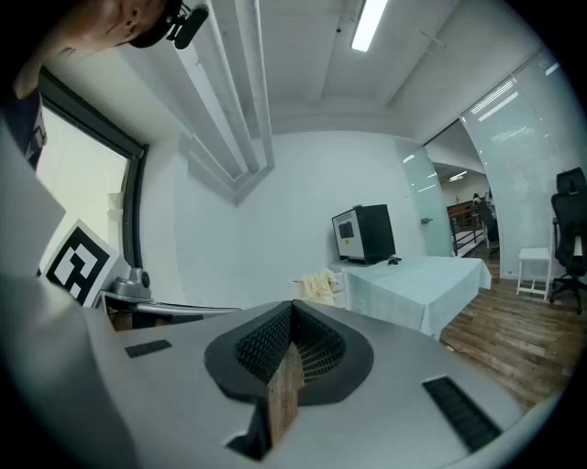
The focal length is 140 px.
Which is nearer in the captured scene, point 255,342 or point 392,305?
point 255,342

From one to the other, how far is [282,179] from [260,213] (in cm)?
49.7

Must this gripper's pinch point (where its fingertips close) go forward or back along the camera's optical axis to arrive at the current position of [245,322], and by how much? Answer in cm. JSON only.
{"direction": "back", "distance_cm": 3.9}

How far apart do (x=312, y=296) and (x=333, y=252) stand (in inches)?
37.02

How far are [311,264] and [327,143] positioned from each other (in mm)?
1602

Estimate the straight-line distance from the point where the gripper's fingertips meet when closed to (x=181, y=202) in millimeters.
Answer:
742

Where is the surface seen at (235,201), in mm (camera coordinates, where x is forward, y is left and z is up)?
(1558, 677, 387)

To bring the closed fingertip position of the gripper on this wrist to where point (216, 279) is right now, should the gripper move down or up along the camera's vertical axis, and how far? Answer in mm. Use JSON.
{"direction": "down", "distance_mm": 274}

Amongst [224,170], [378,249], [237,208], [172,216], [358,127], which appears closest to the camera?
[172,216]

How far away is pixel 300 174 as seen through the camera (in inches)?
63.09

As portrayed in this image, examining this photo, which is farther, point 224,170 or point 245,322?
point 224,170

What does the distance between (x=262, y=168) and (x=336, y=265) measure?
4.645ft

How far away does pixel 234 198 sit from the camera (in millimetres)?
1545

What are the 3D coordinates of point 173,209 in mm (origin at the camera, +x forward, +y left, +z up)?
(513, 539, 110)

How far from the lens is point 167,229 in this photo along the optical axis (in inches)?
18.44

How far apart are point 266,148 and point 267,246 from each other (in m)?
1.036

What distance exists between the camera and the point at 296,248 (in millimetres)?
1535

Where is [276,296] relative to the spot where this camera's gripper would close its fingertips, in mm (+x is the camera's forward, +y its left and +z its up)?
(1375, 169, -661)

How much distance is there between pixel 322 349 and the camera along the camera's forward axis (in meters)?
0.065

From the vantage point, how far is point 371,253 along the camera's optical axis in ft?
3.373

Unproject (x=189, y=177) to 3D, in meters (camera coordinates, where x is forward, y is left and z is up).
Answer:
(0.731, 0.657, 0.360)

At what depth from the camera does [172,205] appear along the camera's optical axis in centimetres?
50.7

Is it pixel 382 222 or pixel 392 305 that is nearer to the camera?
pixel 392 305

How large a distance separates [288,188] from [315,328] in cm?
162.4

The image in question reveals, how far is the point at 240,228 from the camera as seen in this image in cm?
153.2

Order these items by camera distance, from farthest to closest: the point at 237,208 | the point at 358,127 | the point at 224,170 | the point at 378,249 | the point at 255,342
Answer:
the point at 358,127, the point at 237,208, the point at 224,170, the point at 378,249, the point at 255,342

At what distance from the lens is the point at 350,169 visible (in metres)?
1.625
